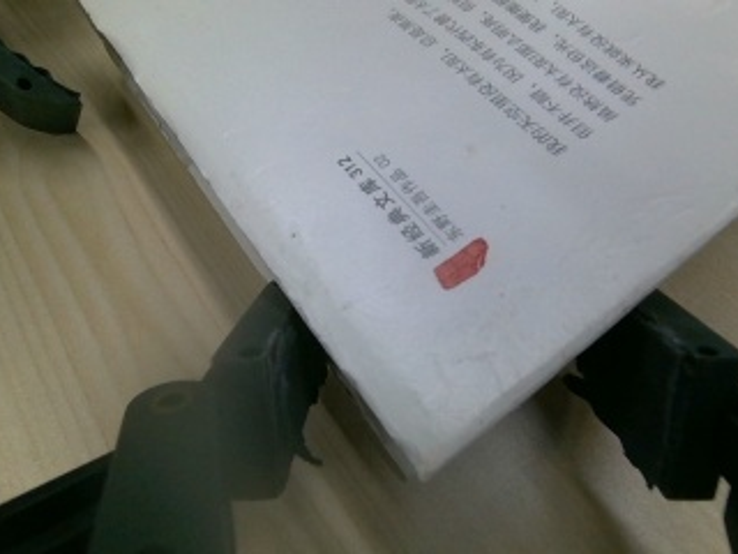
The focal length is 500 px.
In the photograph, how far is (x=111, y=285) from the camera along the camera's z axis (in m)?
0.129

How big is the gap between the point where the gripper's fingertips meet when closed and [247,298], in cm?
4.8

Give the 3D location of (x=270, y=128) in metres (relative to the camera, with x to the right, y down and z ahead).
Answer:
(-0.018, -0.027, 0.092)

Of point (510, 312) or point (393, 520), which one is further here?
point (393, 520)

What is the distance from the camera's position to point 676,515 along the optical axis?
9.4 cm

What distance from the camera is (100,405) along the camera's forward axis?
0.379 ft

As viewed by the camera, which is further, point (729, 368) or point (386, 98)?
point (386, 98)

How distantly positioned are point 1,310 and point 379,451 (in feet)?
0.323

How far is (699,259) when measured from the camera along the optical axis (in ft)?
0.390

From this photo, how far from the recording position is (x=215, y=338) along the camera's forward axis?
0.394 ft

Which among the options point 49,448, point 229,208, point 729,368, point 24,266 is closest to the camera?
point 729,368

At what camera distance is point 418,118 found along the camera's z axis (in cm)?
8.9

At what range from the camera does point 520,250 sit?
0.250ft

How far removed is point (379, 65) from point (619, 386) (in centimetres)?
7.2

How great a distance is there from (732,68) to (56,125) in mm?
163

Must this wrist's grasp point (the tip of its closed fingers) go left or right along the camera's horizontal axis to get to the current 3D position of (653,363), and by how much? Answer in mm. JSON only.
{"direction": "right", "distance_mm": 24}

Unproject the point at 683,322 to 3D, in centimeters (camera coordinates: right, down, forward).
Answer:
(4.7, 0.7, 7.0)

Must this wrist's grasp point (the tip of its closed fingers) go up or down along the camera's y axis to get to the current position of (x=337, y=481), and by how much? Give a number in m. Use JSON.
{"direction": "down", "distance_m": 0.036}

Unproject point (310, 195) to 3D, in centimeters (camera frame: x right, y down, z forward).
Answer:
(-1.0, -1.4, 8.5)

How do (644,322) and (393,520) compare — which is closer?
(644,322)

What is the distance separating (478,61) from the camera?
93mm

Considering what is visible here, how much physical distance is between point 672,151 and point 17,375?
0.144 meters

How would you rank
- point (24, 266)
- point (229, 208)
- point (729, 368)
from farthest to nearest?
point (24, 266)
point (229, 208)
point (729, 368)

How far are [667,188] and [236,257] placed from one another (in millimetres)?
97

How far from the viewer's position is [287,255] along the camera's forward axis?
0.081 metres

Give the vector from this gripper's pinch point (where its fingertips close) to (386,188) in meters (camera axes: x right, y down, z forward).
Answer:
(-0.015, -0.021, -0.028)

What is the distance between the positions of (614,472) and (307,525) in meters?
0.063
